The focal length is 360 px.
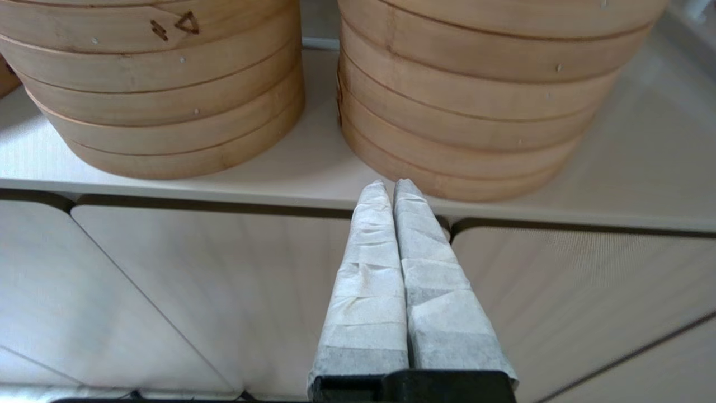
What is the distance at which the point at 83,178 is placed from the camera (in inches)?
12.16

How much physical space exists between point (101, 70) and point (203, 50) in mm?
69

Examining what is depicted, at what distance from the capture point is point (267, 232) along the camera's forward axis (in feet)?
1.053

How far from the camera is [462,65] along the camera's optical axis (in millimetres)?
208

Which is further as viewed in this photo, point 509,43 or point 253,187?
point 253,187

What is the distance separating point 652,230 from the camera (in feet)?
0.943

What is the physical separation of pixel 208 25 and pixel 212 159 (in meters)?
0.110

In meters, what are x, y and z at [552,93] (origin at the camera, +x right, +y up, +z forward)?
(0.115, 0.066, 0.215)

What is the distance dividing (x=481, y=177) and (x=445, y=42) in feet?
0.323

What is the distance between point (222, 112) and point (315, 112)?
0.343ft

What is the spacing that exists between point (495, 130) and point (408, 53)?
7.3 centimetres

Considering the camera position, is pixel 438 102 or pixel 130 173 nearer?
pixel 438 102

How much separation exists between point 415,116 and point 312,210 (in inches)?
4.55

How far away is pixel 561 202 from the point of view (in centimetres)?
28.4

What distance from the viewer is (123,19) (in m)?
0.225

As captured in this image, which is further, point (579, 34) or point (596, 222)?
point (596, 222)

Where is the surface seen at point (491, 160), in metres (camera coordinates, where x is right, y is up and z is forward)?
(0.090, 0.029, 0.247)

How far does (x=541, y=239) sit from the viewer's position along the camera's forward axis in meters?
0.284

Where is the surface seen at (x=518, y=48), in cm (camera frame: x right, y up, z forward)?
(8.6, 8.4, 19.6)

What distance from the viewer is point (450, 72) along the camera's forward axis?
0.213 m

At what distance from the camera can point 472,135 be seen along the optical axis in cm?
23.3
